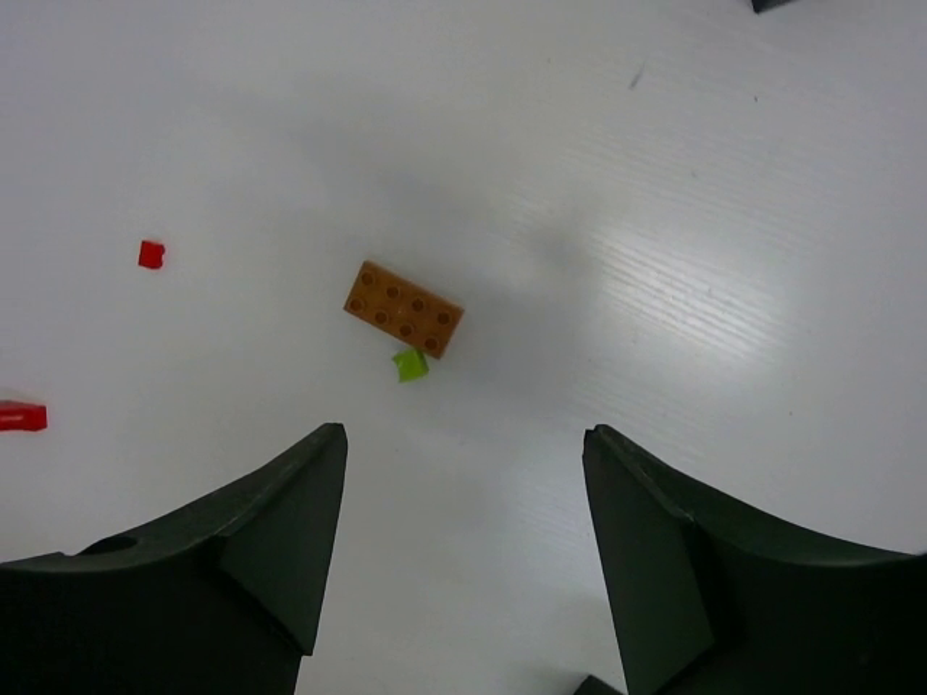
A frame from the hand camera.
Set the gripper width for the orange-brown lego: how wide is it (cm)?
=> 3.2 centimeters
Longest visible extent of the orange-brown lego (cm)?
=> 6.3 centimeters
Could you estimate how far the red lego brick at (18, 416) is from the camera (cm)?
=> 37.4 centimeters
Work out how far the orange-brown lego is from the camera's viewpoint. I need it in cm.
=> 32.4 centimeters
